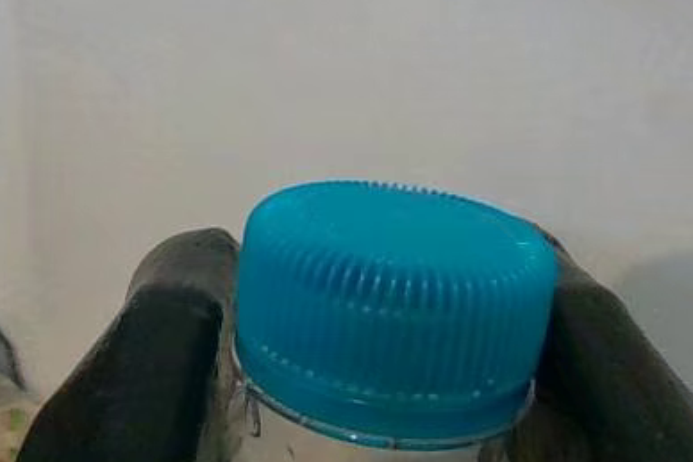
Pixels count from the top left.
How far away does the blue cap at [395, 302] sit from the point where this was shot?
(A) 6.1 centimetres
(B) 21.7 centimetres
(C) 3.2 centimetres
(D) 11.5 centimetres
A
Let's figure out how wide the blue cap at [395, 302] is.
3.0 centimetres
